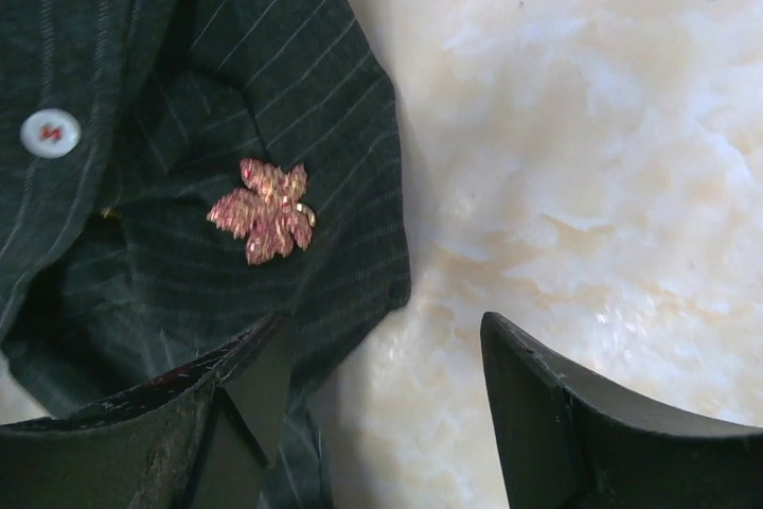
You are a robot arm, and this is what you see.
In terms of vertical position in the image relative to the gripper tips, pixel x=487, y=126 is further up.
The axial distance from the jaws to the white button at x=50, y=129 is 3 cm.
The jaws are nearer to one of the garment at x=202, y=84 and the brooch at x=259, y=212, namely the brooch.
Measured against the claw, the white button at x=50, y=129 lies left.
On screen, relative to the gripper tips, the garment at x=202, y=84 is higher.
